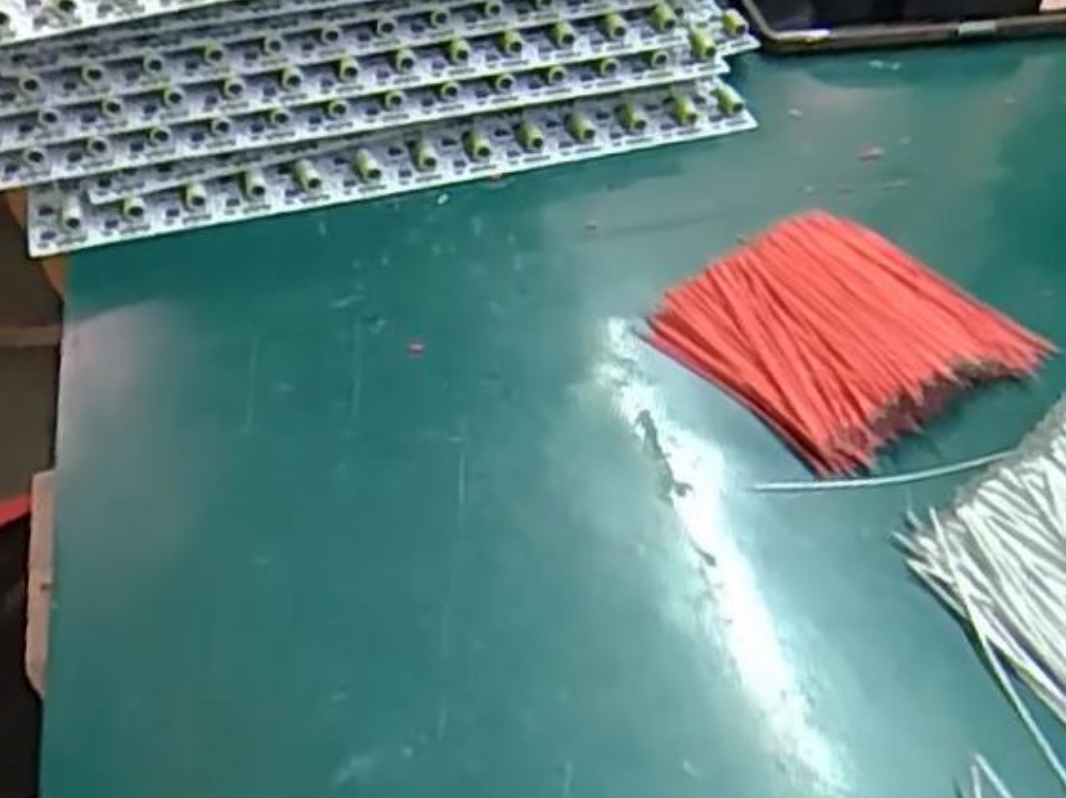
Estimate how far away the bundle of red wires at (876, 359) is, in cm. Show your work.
Edges: (649, 317), (1053, 351)
Physical size: about 13.5 cm
Size in pixels = sqrt((1053 - 649)^2 + (351 - 317)^2) = 405 px
Focal length: about 1160 px
Distance from the camera = focal length * physical size / size in pixels = 1160 * 13.5 / 405 = 38.7 cm
